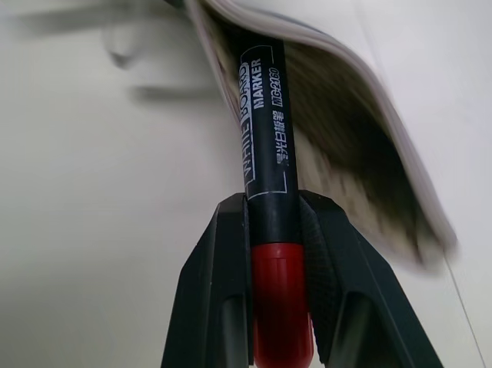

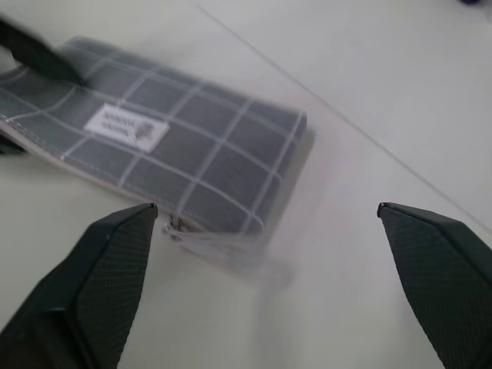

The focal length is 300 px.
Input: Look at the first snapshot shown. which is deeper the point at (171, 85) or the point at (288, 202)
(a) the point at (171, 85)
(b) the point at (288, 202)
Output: (a) the point at (171, 85)
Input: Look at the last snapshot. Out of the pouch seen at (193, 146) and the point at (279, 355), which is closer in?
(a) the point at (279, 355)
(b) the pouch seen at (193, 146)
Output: (a) the point at (279, 355)
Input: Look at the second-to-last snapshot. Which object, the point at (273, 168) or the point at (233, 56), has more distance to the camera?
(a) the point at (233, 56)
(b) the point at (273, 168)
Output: (a) the point at (233, 56)
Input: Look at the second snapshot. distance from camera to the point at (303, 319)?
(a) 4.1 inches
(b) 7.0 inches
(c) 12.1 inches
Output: (b) 7.0 inches
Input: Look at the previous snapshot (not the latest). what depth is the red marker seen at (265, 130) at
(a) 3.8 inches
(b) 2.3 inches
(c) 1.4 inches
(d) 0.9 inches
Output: (a) 3.8 inches
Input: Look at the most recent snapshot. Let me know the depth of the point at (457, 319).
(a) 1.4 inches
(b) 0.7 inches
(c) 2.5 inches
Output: (c) 2.5 inches
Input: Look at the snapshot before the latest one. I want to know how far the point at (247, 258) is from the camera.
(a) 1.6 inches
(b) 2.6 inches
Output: (b) 2.6 inches
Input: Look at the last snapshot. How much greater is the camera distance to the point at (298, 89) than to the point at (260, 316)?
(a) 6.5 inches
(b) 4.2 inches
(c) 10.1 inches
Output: (b) 4.2 inches
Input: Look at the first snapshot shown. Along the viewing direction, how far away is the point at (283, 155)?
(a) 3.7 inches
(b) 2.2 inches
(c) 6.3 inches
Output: (a) 3.7 inches
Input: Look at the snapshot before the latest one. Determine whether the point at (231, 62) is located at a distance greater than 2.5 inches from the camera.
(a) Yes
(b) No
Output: (a) Yes
